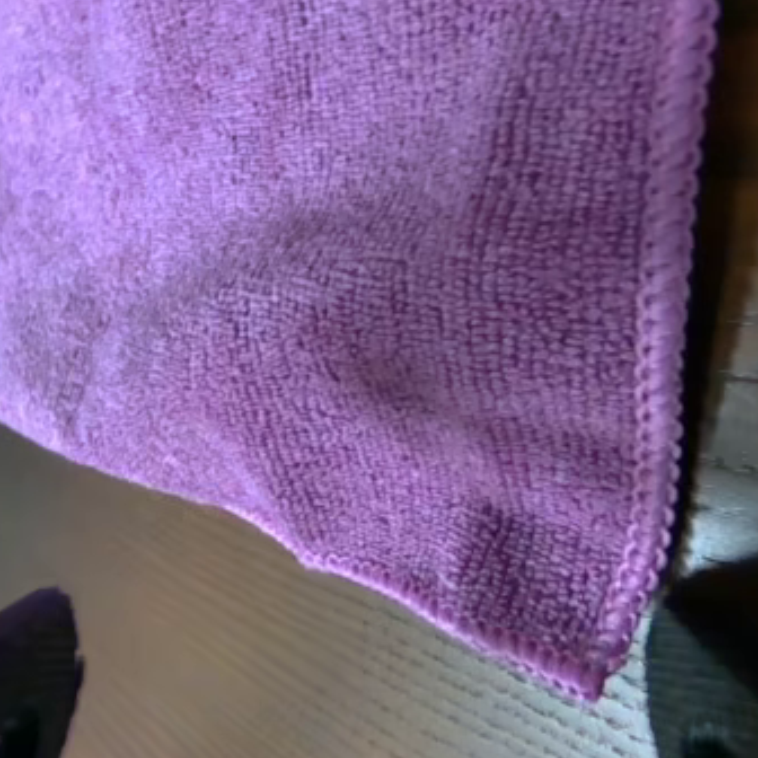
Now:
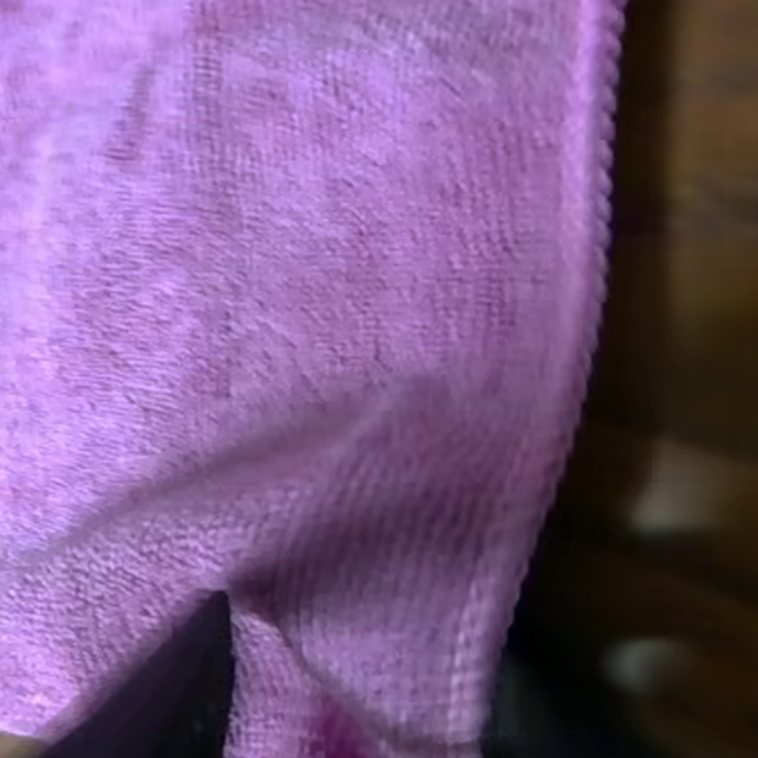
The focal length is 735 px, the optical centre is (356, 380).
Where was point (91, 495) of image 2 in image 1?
[188, 241]
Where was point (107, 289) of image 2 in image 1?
[183, 24]
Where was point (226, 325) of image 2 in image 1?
[300, 27]
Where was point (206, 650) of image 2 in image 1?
on the gripper
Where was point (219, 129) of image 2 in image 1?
out of view
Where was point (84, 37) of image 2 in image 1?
out of view
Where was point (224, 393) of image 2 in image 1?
[302, 100]
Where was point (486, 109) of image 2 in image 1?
out of view
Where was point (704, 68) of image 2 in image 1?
out of view
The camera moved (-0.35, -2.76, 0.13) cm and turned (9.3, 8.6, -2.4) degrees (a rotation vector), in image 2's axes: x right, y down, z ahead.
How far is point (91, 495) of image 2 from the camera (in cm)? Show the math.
Match in image 1: (188, 241)
Lens distortion: small
Corrected for the turn = (188, 241) rotated by (-9.3, -8.6, 2.4) degrees = (75, 349)
Disparity in y = 349 - 495 = -146 px
Pixels from centre = 349 - 380 = -31 px
Depth = (focal length × move down - pixels from centre × move ahead) / disparity = (735 × (-2.76) - (-31) × 0.13) / (-146) = (-2028.6 - (-4.03)) / (-146) = -2024.57 / (-146) = 13.9 cm
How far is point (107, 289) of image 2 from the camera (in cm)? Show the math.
Match in image 1: (183, 24)
Lens distortion: small
Corrected for the turn = (183, 24) rotated by (-9.3, -8.6, 2.4) degrees = (89, 141)
Disparity in y = 141 - 289 = -148 px
Pixels from centre = 141 - 380 = -239 px
Depth = (focal length × move down - pixels from centre × move ahead) / disparity = (735 × (-2.76) - (-239) × 0.13) / (-148) = (-2028.6 - (-31.07)) / (-148) = -1997.53 / (-148) = 13.5 cm
